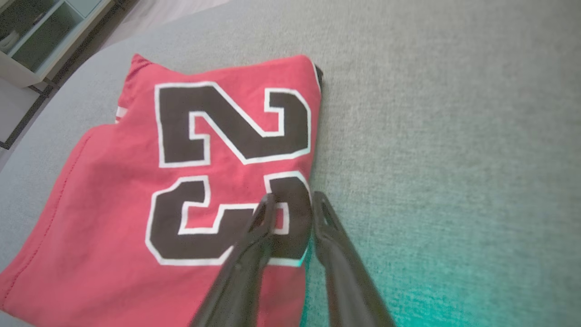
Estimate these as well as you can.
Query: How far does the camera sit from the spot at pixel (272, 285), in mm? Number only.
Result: 85
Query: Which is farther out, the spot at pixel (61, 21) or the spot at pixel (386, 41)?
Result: spot at pixel (61, 21)
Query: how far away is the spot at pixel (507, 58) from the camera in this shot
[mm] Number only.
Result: 108
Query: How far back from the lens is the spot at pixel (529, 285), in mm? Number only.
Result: 74
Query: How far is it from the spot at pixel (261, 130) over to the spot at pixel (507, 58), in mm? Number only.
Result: 130
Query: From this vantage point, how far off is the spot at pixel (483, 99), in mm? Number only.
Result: 103
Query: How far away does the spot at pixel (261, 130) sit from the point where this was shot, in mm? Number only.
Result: 106
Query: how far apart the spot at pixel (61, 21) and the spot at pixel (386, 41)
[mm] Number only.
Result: 2303
